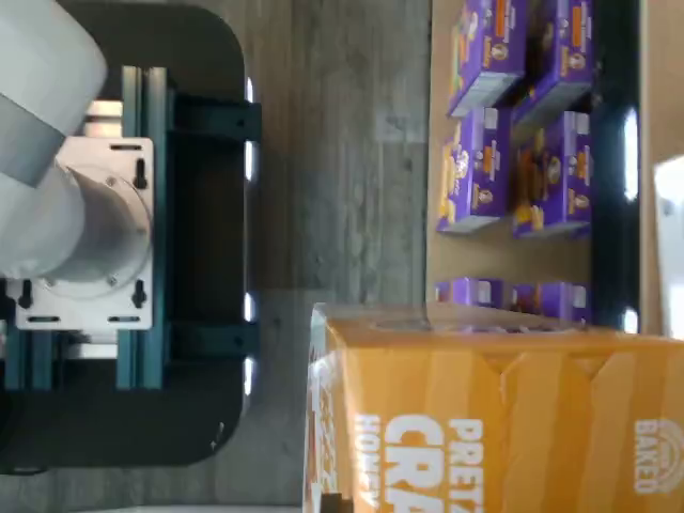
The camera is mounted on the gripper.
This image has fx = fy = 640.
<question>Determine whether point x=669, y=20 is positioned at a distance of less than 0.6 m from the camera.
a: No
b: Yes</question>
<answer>b</answer>
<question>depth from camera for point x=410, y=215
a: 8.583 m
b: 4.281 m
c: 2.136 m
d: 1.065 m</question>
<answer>d</answer>
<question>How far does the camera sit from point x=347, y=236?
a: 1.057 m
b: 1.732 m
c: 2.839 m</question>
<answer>a</answer>
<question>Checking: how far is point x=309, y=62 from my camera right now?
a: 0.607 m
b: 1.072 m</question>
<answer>b</answer>
